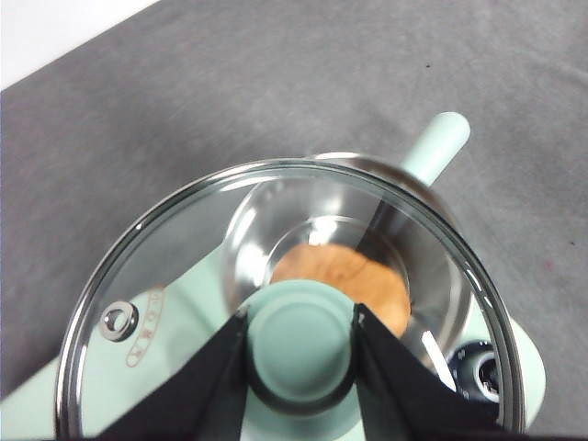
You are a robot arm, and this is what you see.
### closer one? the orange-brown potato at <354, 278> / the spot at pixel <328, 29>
the orange-brown potato at <354, 278>

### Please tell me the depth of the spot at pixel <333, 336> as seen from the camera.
0.106 metres

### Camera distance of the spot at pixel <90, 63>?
0.477 metres

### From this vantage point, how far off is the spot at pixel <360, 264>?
0.178 metres

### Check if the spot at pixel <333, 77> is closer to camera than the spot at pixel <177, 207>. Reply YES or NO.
NO

